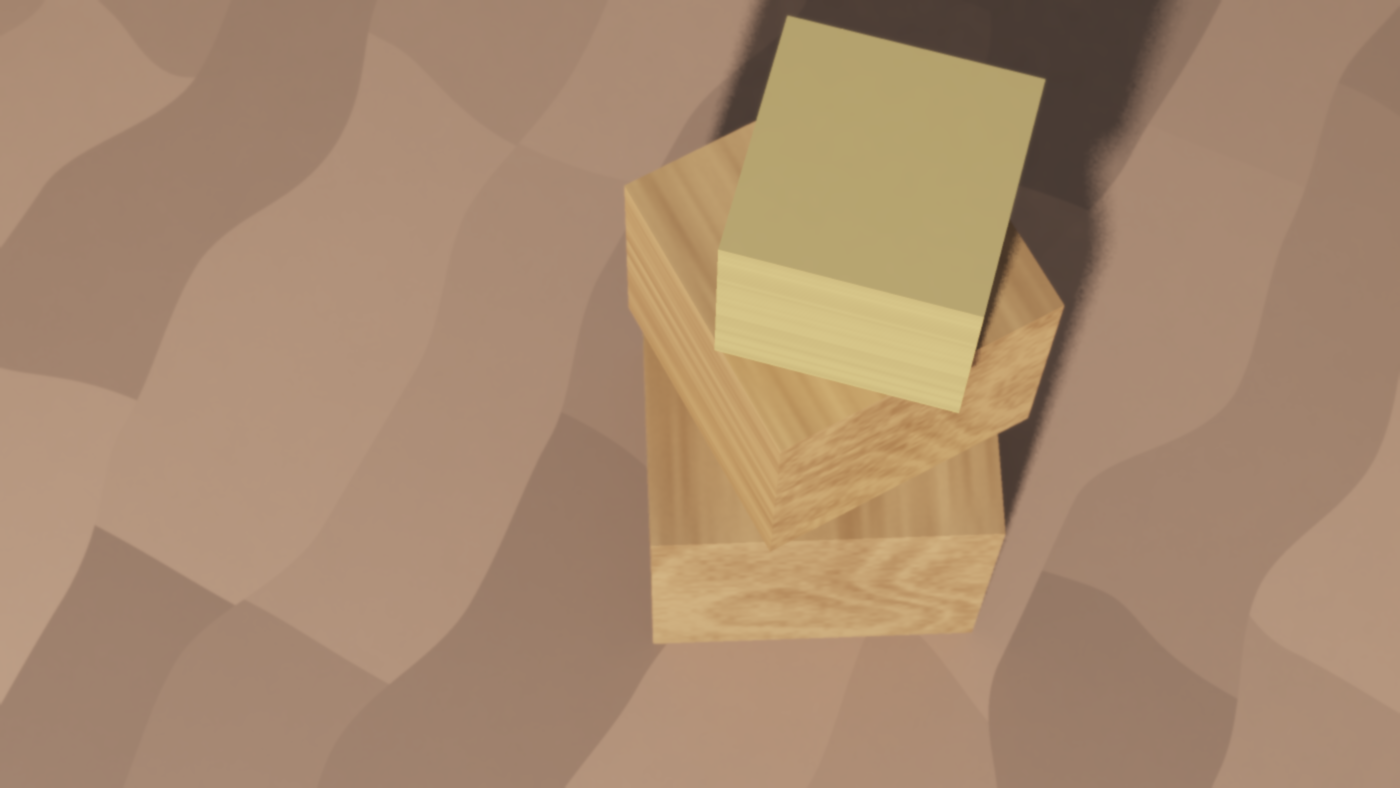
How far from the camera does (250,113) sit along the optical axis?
0.440 m

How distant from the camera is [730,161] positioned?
0.348 metres

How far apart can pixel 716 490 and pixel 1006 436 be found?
2.58 inches

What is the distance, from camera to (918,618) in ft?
1.330

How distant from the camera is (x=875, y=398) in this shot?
13.28 inches

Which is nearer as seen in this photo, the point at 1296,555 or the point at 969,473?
the point at 969,473

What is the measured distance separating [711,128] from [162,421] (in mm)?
91

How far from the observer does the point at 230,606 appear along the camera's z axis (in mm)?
413

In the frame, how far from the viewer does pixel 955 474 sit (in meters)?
0.374

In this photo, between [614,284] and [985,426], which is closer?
[985,426]

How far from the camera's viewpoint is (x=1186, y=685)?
1.347 ft

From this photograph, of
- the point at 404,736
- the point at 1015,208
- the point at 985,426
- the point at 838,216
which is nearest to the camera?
the point at 838,216

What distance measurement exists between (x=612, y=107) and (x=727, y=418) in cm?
9.9

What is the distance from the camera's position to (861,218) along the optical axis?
1.029 ft

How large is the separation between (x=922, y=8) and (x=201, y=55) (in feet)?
0.357

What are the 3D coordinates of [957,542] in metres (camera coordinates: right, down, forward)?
(0.033, 0.019, 0.374)

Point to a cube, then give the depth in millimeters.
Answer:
[872, 212], 314 millimeters

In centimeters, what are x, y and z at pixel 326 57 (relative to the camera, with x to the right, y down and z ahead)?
(-5.6, -5.0, 44.4)
